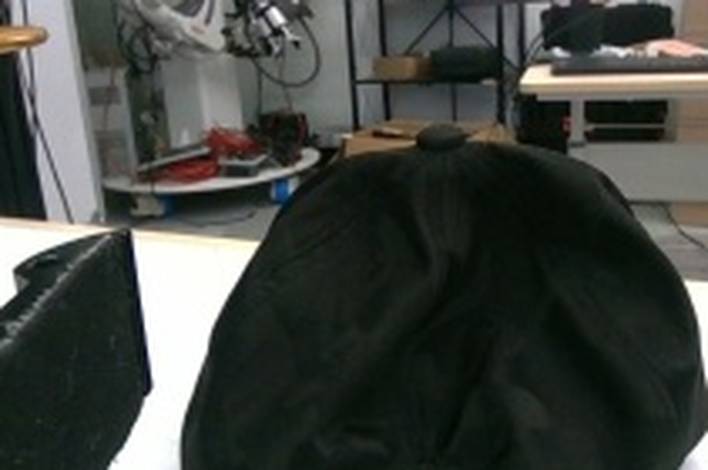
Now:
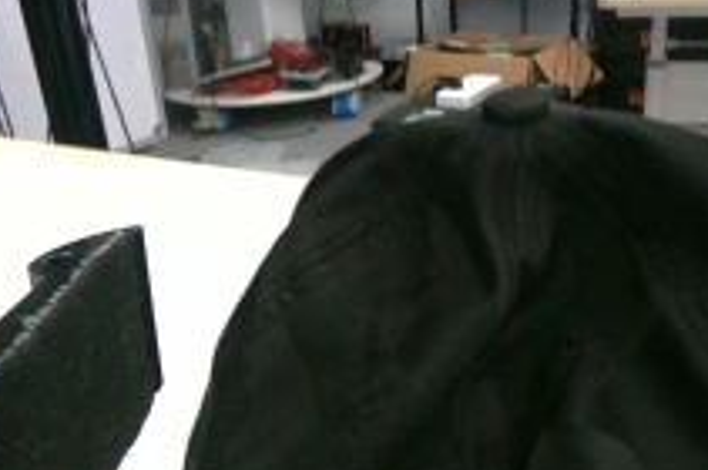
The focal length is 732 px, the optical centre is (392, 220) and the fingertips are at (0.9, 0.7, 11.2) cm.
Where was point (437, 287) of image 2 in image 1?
[386, 270]
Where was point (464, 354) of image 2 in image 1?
[410, 317]
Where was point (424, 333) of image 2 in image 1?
[377, 305]
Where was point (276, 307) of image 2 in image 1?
[263, 292]
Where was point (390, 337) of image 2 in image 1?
[351, 310]
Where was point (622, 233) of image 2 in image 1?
[524, 233]
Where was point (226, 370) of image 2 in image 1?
[223, 342]
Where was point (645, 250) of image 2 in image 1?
[542, 247]
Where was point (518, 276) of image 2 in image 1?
[447, 261]
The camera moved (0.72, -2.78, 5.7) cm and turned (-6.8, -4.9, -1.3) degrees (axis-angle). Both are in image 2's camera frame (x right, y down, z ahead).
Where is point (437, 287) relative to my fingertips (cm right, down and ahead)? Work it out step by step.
Match in image 1: (386, 270)
Lens distortion: small
With the camera's turn undone = (386, 270) rotated by (6.8, 4.9, 1.3) degrees = (449, 184)
Disparity in y = 184 − 287 = -103 px
Pixels from centre = 184 − 220 = -36 px
Depth = (focal length × move down − pixels from centre × move ahead) ÷ disparity = (732 × (-2.78) − (-36) × 5.7) ÷ (-103) = (-2034.96 − (-205.2)) ÷ (-103) = -1829.76 ÷ (-103) = 17.8 cm
Right of the camera = (x − centre x) × depth ÷ focal length = (437 − 392) × 17.8 ÷ 732 = 1.1 cm
Down from the camera = (y − centre y) × depth ÷ focal length = (287 − 220) × 17.8 ÷ 732 = 1.6 cm
Offset = (right, down, depth) − fingertips = (1.1, 1.6, 17.8) − (0.9, 0.7, 11.2) = (0.2, 0.9, 6.6) cm
Would the fingertips close on that exact spot? no
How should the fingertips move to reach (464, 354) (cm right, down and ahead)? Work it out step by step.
Match in image 1: (410, 317)
Lens distortion: small
With the camera's turn undone = (410, 317) rotated by (6.8, 4.9, 1.3) degrees = (471, 231)
Disparity in y = 231 − 354 = -123 px
Pixels from centre = 231 − 220 = 11 px
Depth = (focal length × move down − pixels from centre × move ahead) ÷ disparity = (732 × (-2.78) − 11 × 5.7) ÷ (-123) = (-2034.96 − 62.7) ÷ (-123) = -2097.66 ÷ (-123) = 17.1 cm
Right of the camera = (x − centre x) × depth ÷ focal length = (464 − 392) × 17.1 ÷ 732 = 1.7 cm
Down from the camera = (y − centre y) × depth ÷ focal length = (354 − 220) × 17.1 ÷ 732 = 3.1 cm
Offset = (right, down, depth) − fingertips = (1.7, 3.1, 17.1) − (0.9, 0.7, 11.2) = (0.8, 2.4, 5.9) cm
Would the fingertips close on that exact spot? no
